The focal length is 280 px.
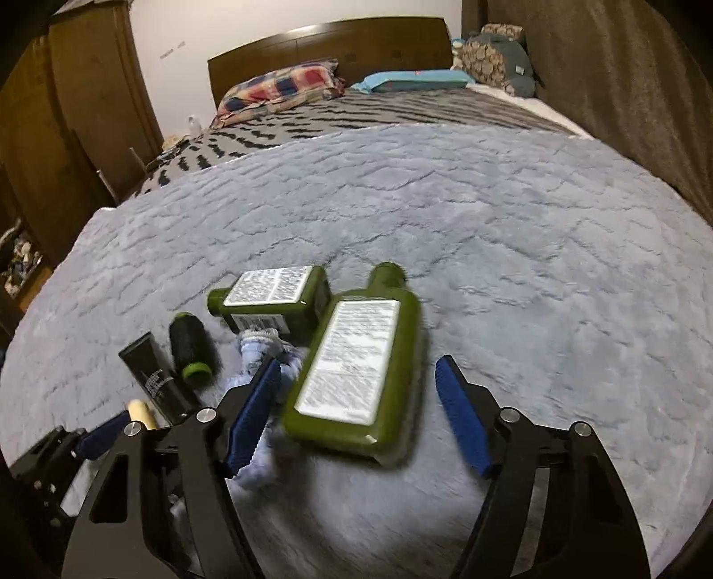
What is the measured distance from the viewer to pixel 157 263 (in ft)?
0.86

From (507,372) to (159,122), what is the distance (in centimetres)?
227.5

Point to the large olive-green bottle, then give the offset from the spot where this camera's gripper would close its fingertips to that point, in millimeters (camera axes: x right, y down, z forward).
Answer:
(357, 361), offset (0, -10, -23)

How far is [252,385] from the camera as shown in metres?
0.09

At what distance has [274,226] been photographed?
0.829 feet

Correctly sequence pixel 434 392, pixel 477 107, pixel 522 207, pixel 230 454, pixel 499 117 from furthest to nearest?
pixel 477 107, pixel 499 117, pixel 522 207, pixel 434 392, pixel 230 454

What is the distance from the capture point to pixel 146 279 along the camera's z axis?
0.24 m

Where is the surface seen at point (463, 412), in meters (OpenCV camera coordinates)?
(0.037, 0.040, 0.082)

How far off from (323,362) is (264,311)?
53mm

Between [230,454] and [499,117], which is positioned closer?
[230,454]

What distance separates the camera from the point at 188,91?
1187 millimetres

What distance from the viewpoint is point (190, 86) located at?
3.809ft

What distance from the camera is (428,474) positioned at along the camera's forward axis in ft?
0.30

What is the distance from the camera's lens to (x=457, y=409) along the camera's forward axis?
0.286 ft

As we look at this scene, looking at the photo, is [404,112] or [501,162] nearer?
[501,162]

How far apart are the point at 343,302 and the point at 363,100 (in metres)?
1.04

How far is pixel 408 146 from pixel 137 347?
39.3 centimetres

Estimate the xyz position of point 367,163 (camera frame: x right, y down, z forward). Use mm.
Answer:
(15, -165, 324)
